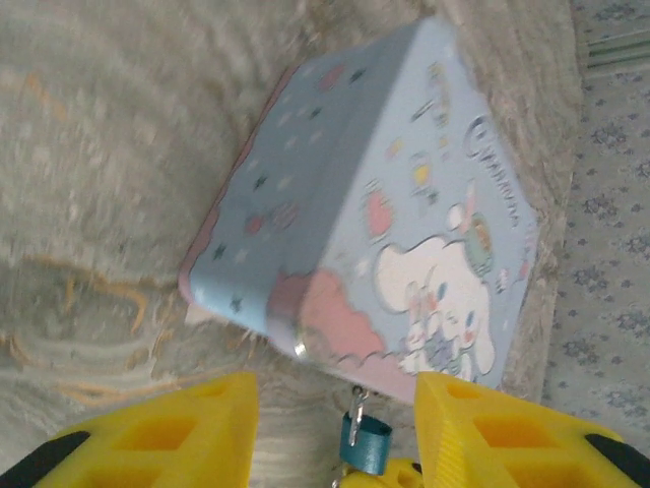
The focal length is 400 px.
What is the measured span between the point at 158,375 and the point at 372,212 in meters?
0.108

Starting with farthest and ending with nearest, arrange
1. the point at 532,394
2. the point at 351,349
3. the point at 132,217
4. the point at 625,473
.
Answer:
1. the point at 532,394
2. the point at 132,217
3. the point at 351,349
4. the point at 625,473

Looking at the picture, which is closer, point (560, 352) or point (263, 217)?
point (263, 217)

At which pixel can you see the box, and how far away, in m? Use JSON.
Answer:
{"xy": [406, 184], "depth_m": 0.135}

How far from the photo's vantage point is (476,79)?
340mm

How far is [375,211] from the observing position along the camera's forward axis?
12.5 cm

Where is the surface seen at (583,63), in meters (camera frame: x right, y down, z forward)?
(0.392, -0.271, 0.593)

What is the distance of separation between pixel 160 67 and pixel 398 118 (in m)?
0.091

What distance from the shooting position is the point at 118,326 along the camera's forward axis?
14.6 cm

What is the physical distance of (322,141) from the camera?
139 millimetres

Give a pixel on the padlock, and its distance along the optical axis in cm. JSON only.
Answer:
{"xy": [371, 442], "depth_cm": 18.8}

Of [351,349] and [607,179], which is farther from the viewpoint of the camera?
[607,179]

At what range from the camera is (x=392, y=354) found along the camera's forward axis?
142 millimetres

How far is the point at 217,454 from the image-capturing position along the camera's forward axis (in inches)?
2.56

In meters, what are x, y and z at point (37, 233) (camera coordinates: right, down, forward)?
(-0.090, -0.003, 0.125)

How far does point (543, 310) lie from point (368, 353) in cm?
50.6

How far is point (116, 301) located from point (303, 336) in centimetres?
7.8

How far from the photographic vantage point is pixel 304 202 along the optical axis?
128 mm

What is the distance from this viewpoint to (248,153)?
6.83 inches
